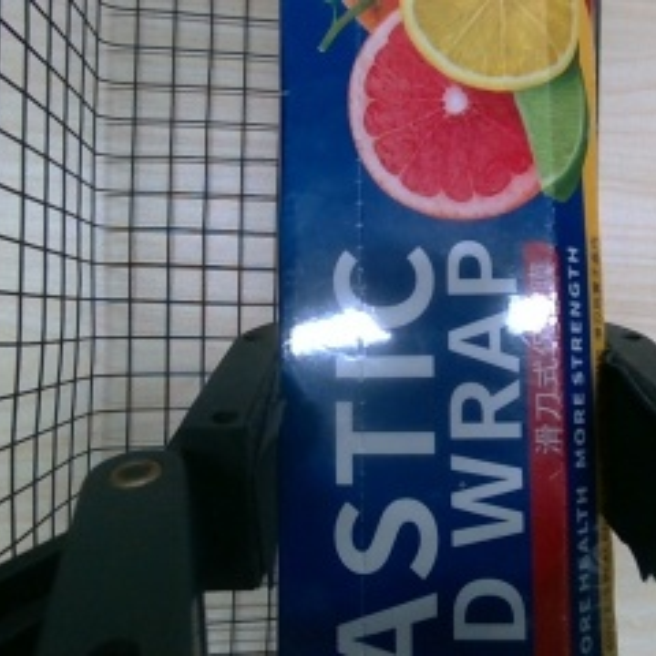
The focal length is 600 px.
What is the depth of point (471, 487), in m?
0.082
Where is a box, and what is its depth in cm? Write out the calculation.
Pixel: (446, 548)
Opposite edges: (282, 328), (602, 328)
Span in the image = 602 - 282 = 320 px
Actual span ≈ 4.6 cm
Distance from the camera = focal length · actual span / span in the image = 600 · 4.6 / 320 = 8.6 cm
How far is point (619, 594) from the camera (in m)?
0.244
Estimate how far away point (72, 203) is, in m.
0.208
